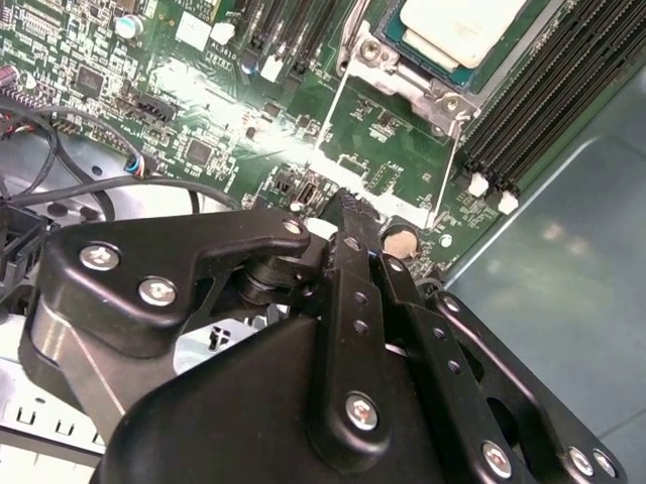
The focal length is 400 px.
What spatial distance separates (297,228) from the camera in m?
0.120

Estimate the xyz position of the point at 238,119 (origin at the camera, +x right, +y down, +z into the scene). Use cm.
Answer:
(-4.1, -6.0, 19.8)

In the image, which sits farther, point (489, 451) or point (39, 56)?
point (39, 56)

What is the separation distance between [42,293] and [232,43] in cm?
14.9

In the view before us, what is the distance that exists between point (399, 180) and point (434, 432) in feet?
0.524

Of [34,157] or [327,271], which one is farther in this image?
[34,157]

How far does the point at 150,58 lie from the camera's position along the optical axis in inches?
7.20

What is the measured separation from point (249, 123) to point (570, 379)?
241mm

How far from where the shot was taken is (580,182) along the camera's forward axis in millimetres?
190

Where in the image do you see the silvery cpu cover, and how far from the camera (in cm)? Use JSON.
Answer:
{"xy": [389, 63], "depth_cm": 17.9}

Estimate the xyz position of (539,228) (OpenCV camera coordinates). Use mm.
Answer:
(110, -6, 201)

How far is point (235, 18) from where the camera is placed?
6.34 inches

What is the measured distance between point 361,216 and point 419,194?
82mm

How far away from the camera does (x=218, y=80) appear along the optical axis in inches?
7.40

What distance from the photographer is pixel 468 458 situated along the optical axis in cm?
6.3

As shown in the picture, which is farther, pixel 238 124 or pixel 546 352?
pixel 546 352

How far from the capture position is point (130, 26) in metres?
0.168

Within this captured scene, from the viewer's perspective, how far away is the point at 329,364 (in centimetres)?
6.9
